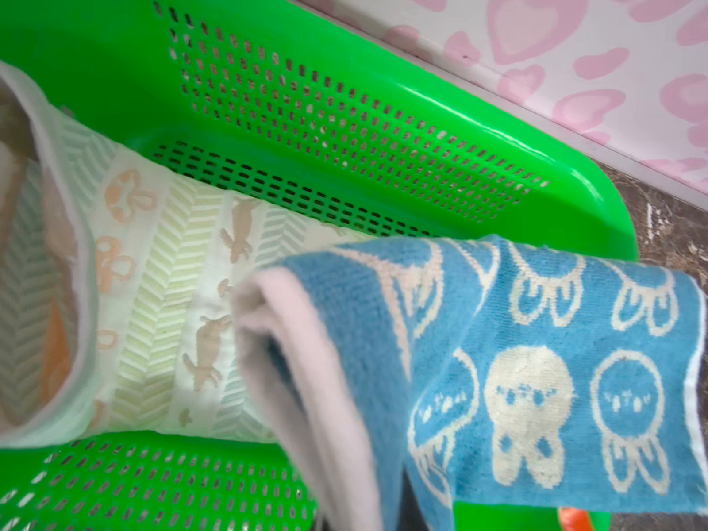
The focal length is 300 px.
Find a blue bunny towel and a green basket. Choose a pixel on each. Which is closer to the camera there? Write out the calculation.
Blue bunny towel: at (494, 367), depth ≈ 15.9 cm
Green basket: at (276, 107), depth ≈ 19.0 cm
Depths: 15.9 < 19.0
Closer to the camera: blue bunny towel
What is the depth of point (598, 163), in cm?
32.2
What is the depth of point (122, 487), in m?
0.157
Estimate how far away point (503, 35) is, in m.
0.256
